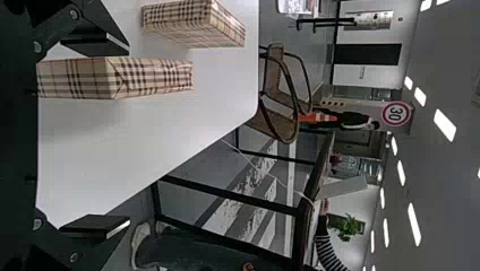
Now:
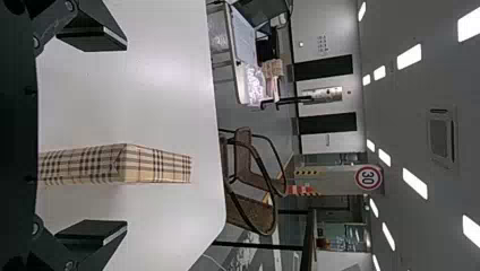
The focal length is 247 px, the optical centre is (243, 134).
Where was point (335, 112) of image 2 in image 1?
[378, 42]
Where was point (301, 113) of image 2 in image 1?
[339, 40]
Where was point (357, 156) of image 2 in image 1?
[390, 93]
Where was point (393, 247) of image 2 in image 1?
[402, 183]
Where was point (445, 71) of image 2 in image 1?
out of view
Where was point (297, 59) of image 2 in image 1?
out of view
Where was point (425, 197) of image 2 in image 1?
[450, 139]
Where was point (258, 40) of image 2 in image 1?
out of view
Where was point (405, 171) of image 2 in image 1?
[438, 112]
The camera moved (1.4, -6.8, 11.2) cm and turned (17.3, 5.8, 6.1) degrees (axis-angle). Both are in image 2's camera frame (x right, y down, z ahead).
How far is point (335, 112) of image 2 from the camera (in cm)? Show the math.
Match in image 1: (378, 42)
Lens distortion: small
Without the rotation = (378, 42) rotated by (-17.3, -5.8, -6.1) degrees = (334, 112)
Shift in x = 334 - 335 = -1 px, too small to triangulate
Depth ~ 944.9 cm
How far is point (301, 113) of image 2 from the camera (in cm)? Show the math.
Match in image 1: (339, 40)
Lens distortion: small
Without the rotation = (339, 40) rotated by (-17.3, -5.8, -6.1) degrees = (300, 113)
Shift in x = 300 - 301 = -1 px, too small to triangulate
Depth ~ 980.0 cm
